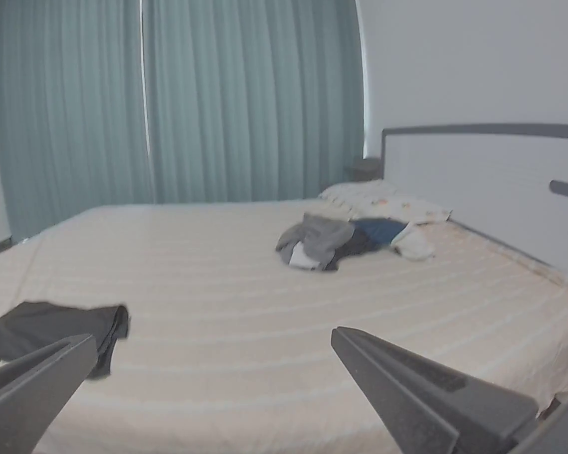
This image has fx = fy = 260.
<question>Tell me: point [412, 30] or point [333, 171], which is nearer the camera?
Options: point [412, 30] | point [333, 171]</question>
<answer>point [412, 30]</answer>
<question>How far away from the viewer does point [143, 88] sit?
Options: 157 centimetres | 79 centimetres</question>
<answer>157 centimetres</answer>
<question>Judging by depth only, is point [284, 160] nearer to the viewer than point [187, 323]?
Options: Yes | No</question>
<answer>No</answer>
<question>From where this photo was taken, how far away is point [276, 194]?
Options: 1873 centimetres | 893 centimetres | 426 centimetres | 203 centimetres</question>
<answer>203 centimetres</answer>
<question>What's the straight distance from point [412, 30] over to point [276, 194]?
Options: 143 centimetres | 56 centimetres | 229 centimetres | 90 centimetres</question>
<answer>143 centimetres</answer>
<question>What distance is point [296, 76] from the camera at?
Options: 101 centimetres | 178 centimetres | 315 centimetres</question>
<answer>178 centimetres</answer>
<question>If you measured straight from point [296, 76] to point [143, 88] with a ruler, what would you get?
Options: 257 centimetres | 117 centimetres | 565 centimetres | 53 centimetres</question>
<answer>117 centimetres</answer>
